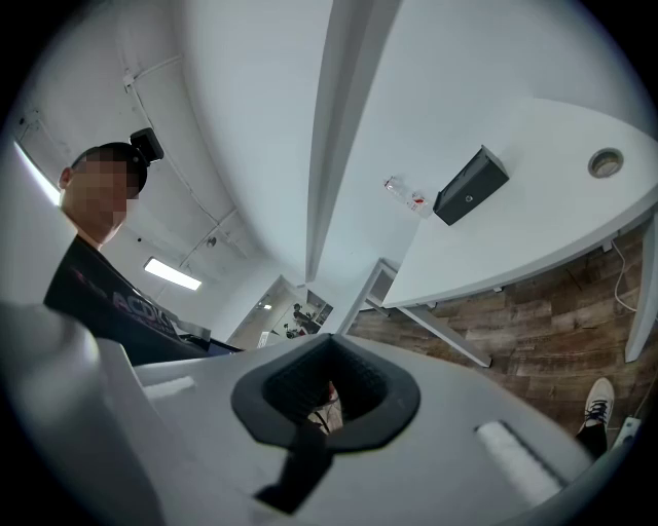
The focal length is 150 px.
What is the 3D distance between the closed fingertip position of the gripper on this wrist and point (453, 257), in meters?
0.408

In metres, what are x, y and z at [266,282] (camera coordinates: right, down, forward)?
(-1.496, 0.515, 3.455)

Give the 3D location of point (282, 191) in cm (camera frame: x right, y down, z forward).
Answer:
(-41.1, -58.0, 121.9)

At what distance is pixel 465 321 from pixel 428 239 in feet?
2.787

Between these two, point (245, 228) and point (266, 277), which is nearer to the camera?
point (245, 228)

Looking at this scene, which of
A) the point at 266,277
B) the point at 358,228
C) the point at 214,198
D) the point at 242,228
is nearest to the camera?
the point at 358,228

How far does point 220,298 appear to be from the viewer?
313.7cm

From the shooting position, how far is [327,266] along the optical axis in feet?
7.461

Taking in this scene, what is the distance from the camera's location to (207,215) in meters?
1.931

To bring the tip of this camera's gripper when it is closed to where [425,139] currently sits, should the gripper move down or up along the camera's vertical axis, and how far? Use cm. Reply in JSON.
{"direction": "up", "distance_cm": 57.4}

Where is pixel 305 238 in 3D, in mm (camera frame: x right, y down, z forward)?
(-269, -229, 1649)

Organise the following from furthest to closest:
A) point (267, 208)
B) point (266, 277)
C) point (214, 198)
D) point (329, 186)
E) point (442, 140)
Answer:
point (266, 277) > point (214, 198) > point (267, 208) > point (329, 186) > point (442, 140)

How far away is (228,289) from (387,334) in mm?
3453

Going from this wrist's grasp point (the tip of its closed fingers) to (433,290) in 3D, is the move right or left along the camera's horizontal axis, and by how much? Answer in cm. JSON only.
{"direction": "right", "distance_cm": 26.7}

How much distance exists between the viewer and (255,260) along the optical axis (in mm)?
3577

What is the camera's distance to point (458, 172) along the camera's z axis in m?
0.522

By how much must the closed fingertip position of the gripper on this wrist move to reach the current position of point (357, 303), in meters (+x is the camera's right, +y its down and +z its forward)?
(0.209, 0.280, 1.045)

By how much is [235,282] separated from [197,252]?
1.263 metres

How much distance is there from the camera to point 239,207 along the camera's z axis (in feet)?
7.418

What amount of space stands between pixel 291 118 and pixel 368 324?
272.2 cm

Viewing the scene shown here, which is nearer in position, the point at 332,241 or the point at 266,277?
the point at 332,241

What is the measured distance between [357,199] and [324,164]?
322 millimetres

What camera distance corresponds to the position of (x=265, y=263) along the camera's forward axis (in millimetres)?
3600

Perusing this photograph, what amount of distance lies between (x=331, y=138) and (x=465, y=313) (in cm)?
150.2

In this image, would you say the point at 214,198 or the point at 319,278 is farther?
the point at 319,278

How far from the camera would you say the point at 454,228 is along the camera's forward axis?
0.408 meters

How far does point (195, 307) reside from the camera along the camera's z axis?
9.254 feet
